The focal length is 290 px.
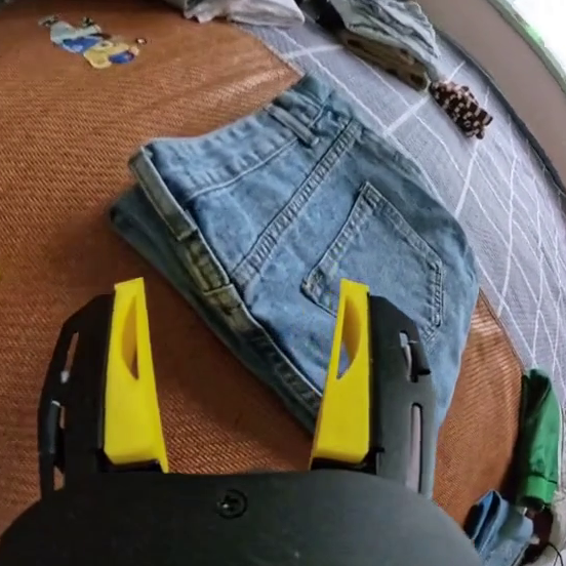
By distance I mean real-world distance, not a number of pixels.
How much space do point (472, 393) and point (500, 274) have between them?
361 millimetres

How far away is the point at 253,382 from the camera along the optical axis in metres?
0.288

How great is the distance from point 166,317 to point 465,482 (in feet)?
1.996

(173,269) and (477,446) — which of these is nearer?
(173,269)

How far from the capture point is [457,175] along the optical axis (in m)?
0.671

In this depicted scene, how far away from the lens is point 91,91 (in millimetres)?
280

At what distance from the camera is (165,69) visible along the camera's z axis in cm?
34.2

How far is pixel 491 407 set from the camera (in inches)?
19.72

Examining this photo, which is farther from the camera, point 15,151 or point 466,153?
point 466,153

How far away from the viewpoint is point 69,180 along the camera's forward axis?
249 mm

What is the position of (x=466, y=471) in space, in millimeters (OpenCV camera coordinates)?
(362, 356, 425)

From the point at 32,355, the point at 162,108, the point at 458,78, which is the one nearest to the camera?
the point at 32,355

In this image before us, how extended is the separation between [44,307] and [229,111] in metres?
0.349

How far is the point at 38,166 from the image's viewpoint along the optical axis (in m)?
0.233

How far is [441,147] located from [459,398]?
2.019 ft

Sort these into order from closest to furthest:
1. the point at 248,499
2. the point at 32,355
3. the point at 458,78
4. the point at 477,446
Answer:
the point at 248,499 → the point at 32,355 → the point at 477,446 → the point at 458,78

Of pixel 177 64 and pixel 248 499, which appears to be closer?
pixel 248 499

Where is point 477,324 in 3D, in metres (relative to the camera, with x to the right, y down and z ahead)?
(0.410, 0.086, 0.531)

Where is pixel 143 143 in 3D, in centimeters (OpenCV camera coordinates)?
(-16.7, -17.2, 30.0)

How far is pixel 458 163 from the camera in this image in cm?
70.2

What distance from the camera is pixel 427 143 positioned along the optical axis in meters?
0.629

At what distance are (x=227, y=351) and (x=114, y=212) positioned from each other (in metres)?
0.185

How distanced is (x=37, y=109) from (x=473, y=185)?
3.250 feet
